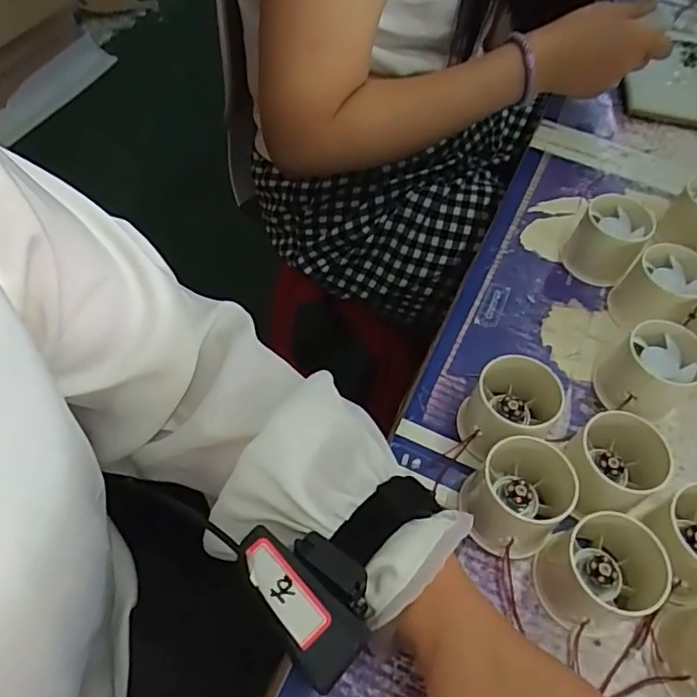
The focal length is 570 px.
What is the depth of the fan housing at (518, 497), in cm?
33.0
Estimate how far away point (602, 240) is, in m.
0.43
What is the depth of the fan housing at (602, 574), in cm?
31.1
